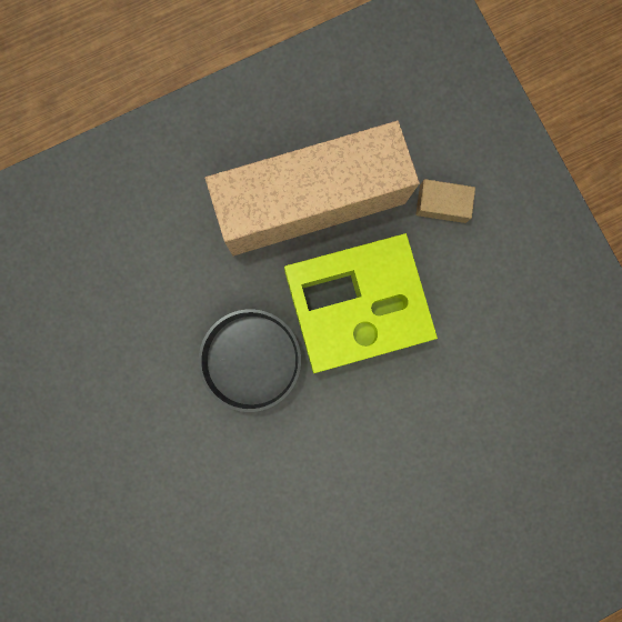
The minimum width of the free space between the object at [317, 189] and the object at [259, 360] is 0.057 m.
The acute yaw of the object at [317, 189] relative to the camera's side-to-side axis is 18 degrees.
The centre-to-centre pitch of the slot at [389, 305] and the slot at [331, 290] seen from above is 0.055 m.
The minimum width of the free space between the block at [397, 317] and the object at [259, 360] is 0.006 m.
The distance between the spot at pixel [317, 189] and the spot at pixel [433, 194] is 0.123 m.
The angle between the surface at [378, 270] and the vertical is 90 degrees.
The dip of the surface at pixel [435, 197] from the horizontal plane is 0 degrees.
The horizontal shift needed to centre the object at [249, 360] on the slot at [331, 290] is 0.098 m.
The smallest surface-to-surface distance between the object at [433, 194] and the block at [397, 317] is 0.030 m.
